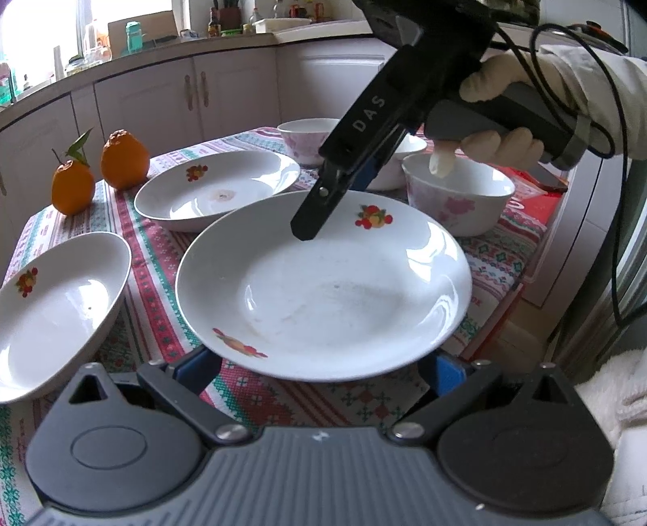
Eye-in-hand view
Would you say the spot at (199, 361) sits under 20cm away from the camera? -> yep
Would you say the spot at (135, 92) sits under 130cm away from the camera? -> yep
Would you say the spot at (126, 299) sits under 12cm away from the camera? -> nope
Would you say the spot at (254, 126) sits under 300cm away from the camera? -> yep
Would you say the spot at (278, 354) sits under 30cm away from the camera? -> yep
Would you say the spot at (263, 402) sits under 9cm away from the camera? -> nope
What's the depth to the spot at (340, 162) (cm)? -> 13.8
